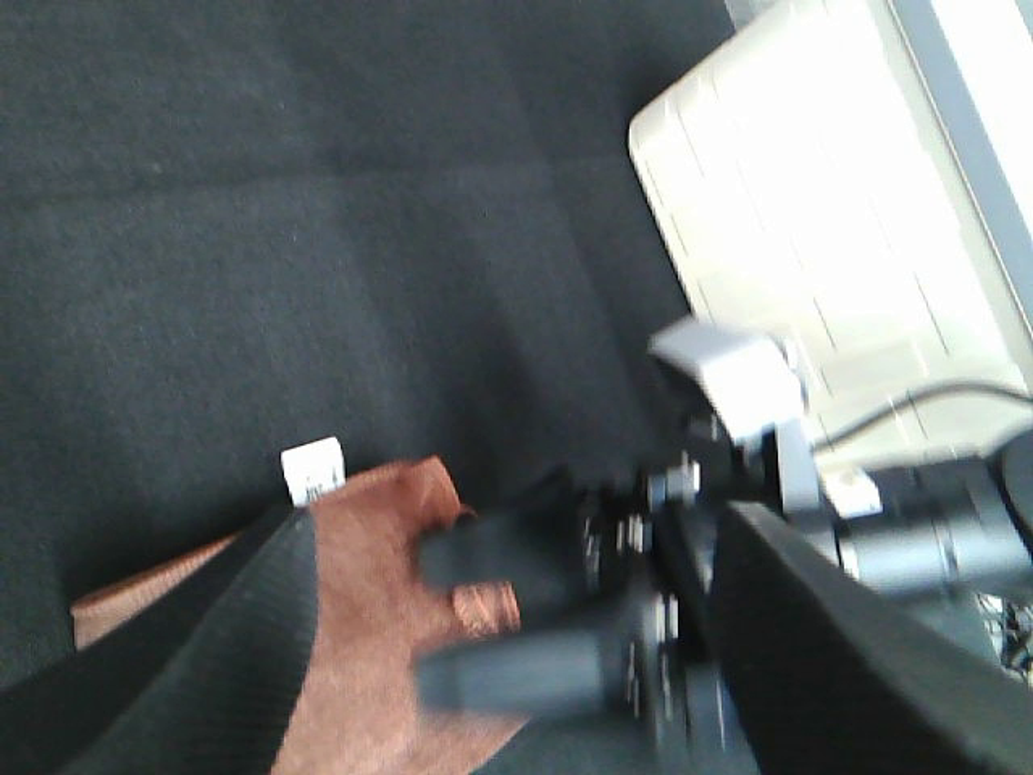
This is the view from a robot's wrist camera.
Q1. how wide the white tag is? In mm, please.
A1. 27

Q2. Estimate the camera's range to the towel. In mm, please.
A2. 333

